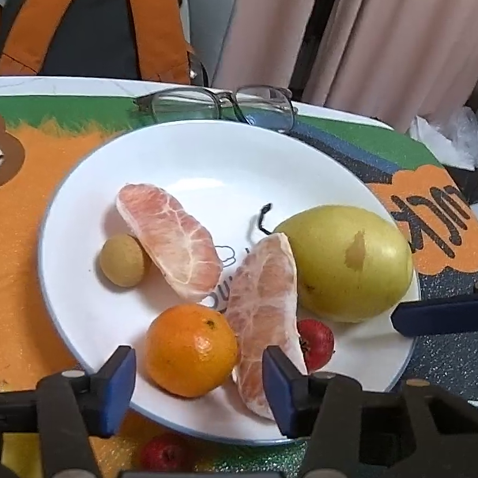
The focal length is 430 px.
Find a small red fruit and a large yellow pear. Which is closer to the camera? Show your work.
Small red fruit: at (168, 453), depth: about 16.7 cm
Large yellow pear: at (353, 260), depth: about 19.1 cm
Compare the depths: 16.7 < 19.1
Closer: small red fruit
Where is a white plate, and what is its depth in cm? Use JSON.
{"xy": [222, 169], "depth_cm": 27.8}
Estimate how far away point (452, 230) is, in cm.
31.9
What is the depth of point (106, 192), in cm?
24.0
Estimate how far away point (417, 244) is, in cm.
29.9
